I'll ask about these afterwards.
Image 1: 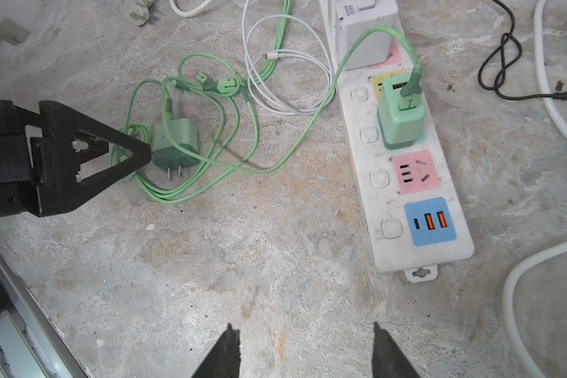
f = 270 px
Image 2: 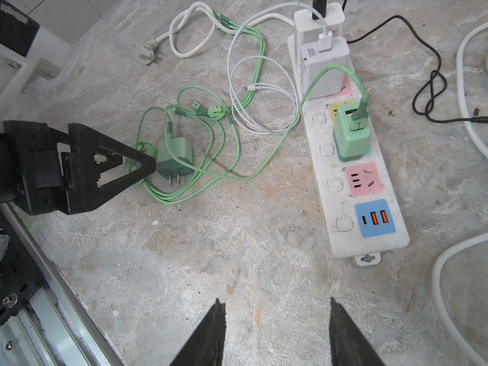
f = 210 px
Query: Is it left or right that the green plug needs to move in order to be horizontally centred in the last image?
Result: Left.
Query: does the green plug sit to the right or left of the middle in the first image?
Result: Right.
